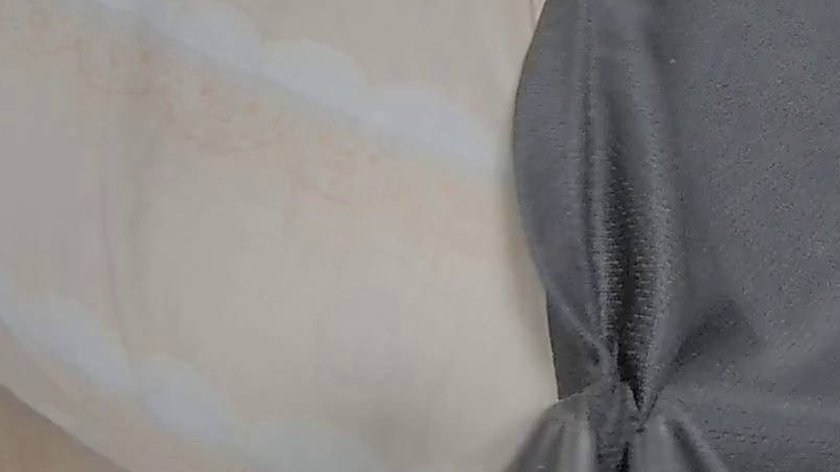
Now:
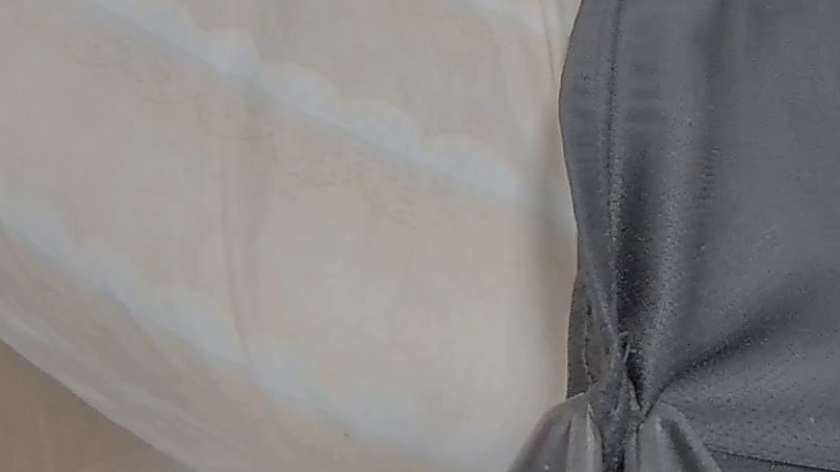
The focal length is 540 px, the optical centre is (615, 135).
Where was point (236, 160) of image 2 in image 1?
[123, 121]
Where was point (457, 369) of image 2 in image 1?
[414, 396]
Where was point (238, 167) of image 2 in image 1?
[125, 130]
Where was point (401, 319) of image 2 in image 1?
[335, 330]
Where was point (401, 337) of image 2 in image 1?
[336, 354]
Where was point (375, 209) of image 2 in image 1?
[299, 180]
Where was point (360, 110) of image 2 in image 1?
[285, 52]
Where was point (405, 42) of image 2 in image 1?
out of view
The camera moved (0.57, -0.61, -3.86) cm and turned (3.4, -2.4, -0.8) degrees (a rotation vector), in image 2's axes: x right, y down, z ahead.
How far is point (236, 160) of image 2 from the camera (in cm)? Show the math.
In image 1: (123, 121)
Lens distortion: too large to triangulate
Depth ≈ 13.3 cm
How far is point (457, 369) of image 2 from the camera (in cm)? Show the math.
In image 1: (414, 396)
Lens distortion: too large to triangulate
Depth ≈ 12.9 cm
